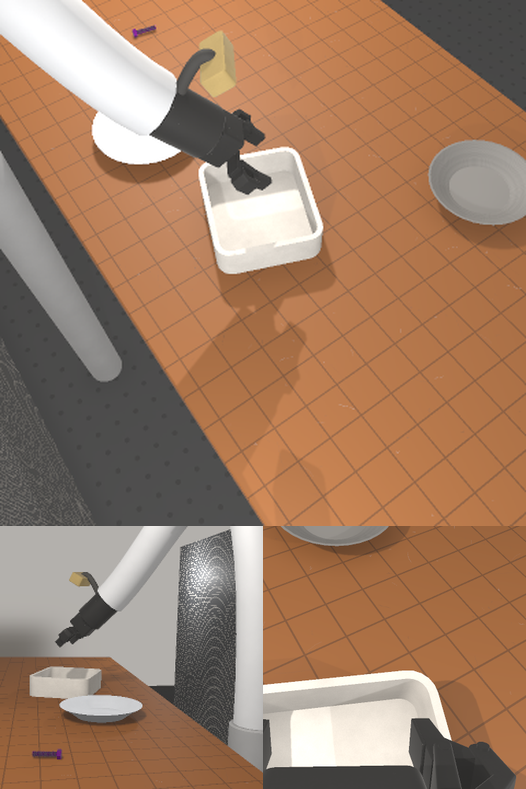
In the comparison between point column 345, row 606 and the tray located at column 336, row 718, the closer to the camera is the tray located at column 336, row 718.
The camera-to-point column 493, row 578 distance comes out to thirty-eight centimetres.
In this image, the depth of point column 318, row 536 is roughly thirty-six centimetres.
